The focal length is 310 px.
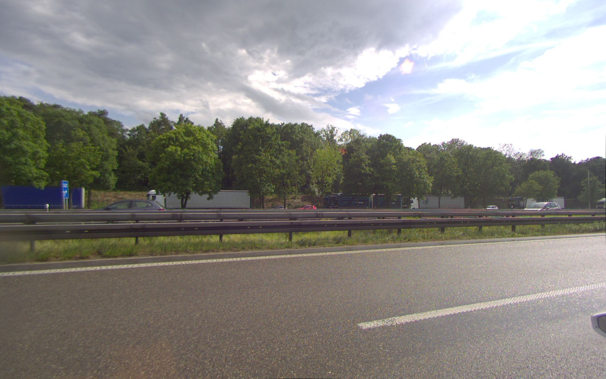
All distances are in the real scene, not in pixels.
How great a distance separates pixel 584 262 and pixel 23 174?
39.7m

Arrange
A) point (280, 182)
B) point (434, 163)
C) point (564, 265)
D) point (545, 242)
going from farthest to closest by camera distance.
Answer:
point (434, 163) > point (280, 182) > point (545, 242) > point (564, 265)

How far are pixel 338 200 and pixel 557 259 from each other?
56951 mm

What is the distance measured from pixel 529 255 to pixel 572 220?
10061mm

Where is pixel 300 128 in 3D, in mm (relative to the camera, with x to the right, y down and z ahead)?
(-1274, -14933, 75877)

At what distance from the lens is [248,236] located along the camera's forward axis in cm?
868

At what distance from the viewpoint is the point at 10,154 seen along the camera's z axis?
27.4 m

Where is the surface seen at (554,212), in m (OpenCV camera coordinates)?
(12.71, 1.01, 15.84)

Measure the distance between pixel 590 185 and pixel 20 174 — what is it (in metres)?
99.5

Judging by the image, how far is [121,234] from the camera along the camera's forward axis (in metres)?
7.12

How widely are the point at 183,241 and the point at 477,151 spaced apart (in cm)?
6128

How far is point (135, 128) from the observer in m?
73.7

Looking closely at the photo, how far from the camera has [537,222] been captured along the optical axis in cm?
1359

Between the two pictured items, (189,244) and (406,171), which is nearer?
(189,244)

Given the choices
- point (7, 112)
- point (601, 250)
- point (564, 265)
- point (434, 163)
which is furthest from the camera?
point (434, 163)

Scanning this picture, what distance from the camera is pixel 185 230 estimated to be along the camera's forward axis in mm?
7681

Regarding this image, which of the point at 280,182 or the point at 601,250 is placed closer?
the point at 601,250

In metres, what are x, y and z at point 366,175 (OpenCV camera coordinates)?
(9.04, -2.26, 45.95)

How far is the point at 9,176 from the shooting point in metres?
29.1

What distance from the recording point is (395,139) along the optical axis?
166ft

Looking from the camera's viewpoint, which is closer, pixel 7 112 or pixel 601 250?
pixel 601 250

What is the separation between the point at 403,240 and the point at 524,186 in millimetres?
59826

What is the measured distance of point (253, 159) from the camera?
39288 millimetres
